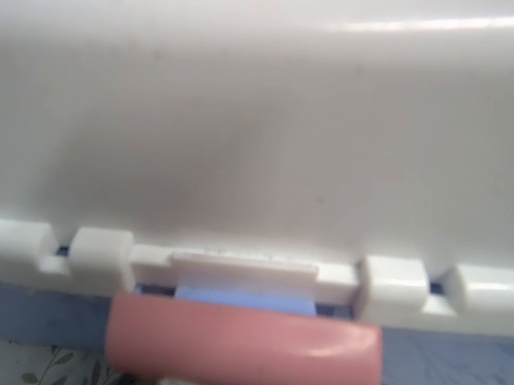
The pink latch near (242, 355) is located 4.3 cm from the end effector's fingertips.
